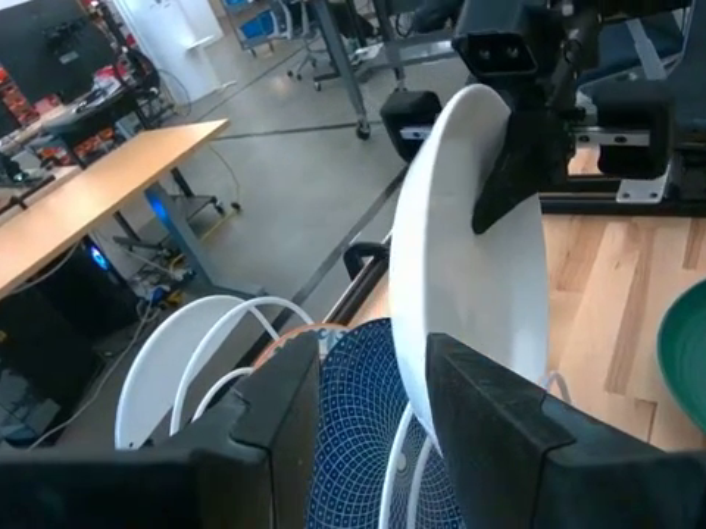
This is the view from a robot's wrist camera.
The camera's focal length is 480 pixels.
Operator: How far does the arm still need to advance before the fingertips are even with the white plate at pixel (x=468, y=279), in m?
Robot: about 0.175 metres
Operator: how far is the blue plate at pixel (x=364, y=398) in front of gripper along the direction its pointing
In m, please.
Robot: about 0.195 metres
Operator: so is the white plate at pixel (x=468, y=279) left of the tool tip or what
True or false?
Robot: false
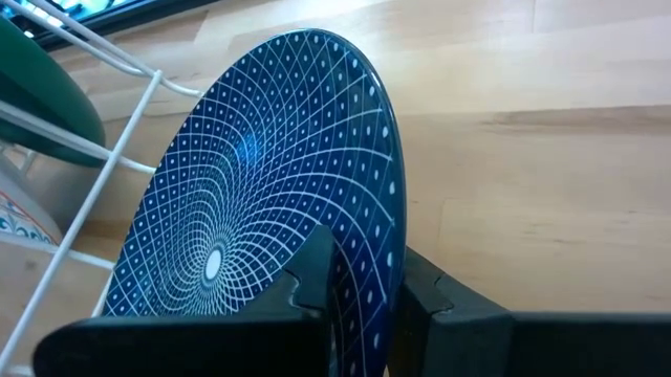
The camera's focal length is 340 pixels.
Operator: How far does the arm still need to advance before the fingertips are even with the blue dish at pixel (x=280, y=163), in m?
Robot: about 0.037 metres
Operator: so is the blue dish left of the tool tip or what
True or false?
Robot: true
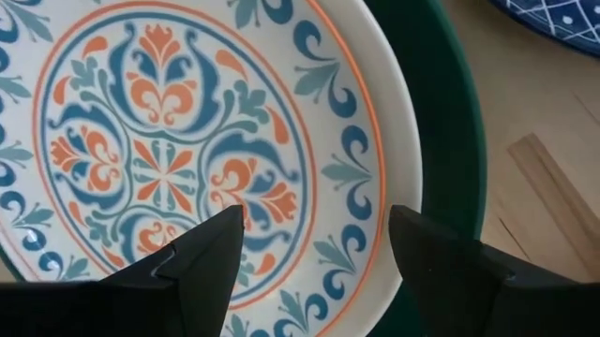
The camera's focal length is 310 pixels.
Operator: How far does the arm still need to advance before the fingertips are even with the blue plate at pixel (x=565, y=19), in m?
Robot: about 0.007 metres
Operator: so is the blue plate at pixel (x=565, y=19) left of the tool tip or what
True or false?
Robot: false
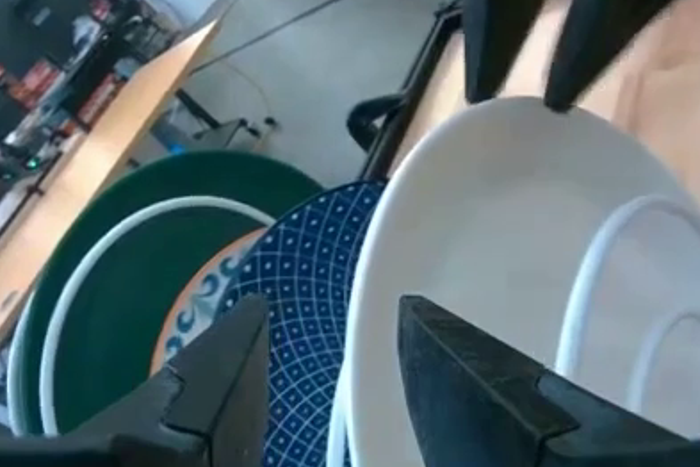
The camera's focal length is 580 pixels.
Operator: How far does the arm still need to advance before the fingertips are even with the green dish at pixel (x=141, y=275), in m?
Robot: about 0.171 metres
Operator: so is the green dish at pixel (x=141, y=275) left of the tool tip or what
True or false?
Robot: true
